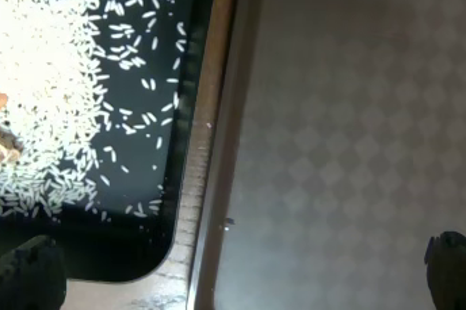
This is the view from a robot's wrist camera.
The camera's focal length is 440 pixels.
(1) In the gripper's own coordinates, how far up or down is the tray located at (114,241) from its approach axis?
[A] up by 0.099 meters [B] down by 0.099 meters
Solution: B
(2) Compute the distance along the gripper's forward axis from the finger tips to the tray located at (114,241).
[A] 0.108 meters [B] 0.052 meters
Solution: A
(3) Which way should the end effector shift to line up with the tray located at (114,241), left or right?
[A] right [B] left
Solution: B
